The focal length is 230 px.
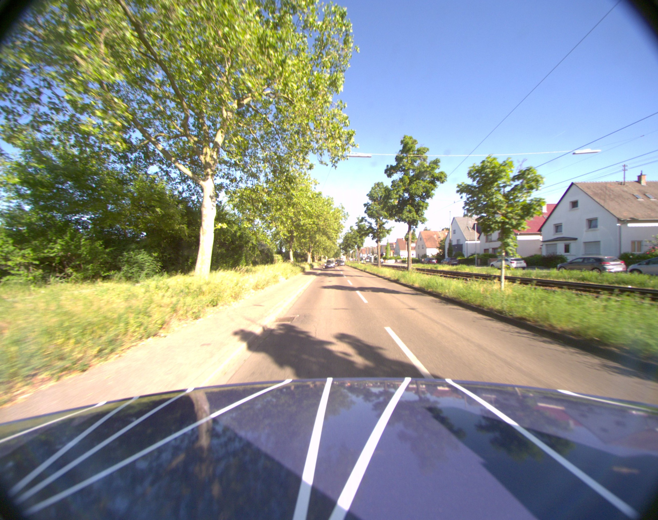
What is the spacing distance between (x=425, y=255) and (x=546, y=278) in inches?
2563

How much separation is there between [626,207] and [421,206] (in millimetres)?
29961

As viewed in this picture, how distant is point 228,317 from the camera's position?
6490 mm

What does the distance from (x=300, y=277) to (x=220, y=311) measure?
13684mm

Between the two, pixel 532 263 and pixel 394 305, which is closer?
pixel 394 305

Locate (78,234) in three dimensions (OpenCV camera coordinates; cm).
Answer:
(-1159, -127, 1064)

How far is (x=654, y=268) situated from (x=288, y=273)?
2424 cm

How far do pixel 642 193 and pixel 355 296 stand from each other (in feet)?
136

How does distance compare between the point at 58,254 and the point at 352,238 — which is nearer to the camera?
the point at 58,254

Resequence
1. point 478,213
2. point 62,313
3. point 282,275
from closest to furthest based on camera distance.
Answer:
1. point 62,313
2. point 478,213
3. point 282,275

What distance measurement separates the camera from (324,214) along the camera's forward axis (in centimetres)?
2503

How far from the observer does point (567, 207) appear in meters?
29.9

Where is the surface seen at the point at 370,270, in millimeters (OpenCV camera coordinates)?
(4494, 935, 26028)

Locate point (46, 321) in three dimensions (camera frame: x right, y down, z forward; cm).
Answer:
(-431, 89, 351)

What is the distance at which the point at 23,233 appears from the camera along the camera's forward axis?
855cm

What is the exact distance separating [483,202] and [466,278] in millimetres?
12870

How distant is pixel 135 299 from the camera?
5.62 meters

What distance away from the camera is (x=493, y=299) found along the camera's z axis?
22.1 feet

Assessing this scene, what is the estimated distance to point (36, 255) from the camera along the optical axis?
26.9ft

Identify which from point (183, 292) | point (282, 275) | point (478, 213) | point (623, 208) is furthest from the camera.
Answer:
point (623, 208)

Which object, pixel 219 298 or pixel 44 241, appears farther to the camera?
pixel 44 241

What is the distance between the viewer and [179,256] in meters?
15.5

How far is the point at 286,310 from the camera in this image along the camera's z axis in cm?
791
